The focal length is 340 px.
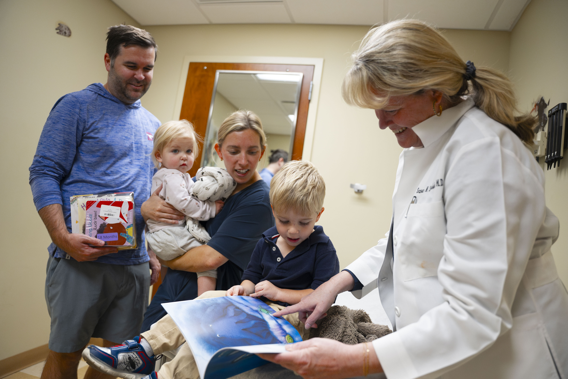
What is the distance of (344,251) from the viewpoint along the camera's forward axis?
9.69 ft

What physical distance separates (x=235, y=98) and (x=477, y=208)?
2860mm

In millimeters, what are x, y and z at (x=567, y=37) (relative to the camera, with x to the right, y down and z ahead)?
(1563, -838, 1883)

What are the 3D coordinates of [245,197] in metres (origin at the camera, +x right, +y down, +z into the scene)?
(-0.17, 0.04, 1.54)

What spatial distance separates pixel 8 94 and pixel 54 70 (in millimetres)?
431

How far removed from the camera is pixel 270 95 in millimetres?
3170

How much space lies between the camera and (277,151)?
3.12m

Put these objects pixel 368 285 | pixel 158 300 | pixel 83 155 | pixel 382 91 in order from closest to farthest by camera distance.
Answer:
pixel 382 91
pixel 368 285
pixel 158 300
pixel 83 155

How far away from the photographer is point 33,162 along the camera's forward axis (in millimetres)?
1594

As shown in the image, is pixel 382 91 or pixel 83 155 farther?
pixel 83 155

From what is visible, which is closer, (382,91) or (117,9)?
(382,91)

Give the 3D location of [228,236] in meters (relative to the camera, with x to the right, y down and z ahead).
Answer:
(-0.23, 0.19, 1.43)

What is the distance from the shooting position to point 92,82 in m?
3.07

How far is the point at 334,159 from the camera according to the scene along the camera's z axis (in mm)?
3049

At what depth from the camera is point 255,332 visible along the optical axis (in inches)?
34.3

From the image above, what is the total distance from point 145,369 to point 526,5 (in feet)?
10.8

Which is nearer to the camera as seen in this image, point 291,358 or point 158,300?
point 291,358

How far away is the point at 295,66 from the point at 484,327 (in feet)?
9.47

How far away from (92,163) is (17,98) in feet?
4.33

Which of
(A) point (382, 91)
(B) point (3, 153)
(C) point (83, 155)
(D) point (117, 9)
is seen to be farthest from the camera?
(D) point (117, 9)

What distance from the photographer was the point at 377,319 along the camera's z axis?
1.55 meters

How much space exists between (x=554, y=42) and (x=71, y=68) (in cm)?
349

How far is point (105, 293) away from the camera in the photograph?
5.61 feet
